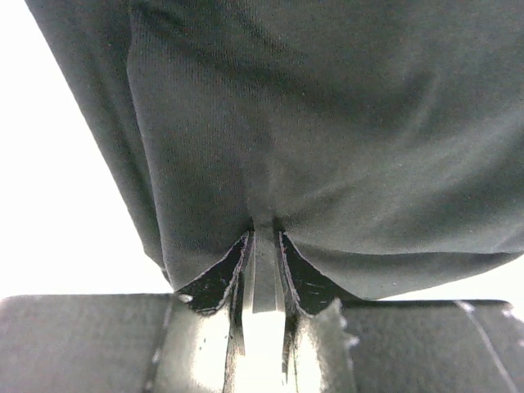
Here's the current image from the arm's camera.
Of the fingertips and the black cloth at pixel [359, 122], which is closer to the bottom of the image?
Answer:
the fingertips
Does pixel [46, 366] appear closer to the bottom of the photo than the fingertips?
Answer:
yes
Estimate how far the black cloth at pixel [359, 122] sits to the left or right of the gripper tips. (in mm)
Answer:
right 32
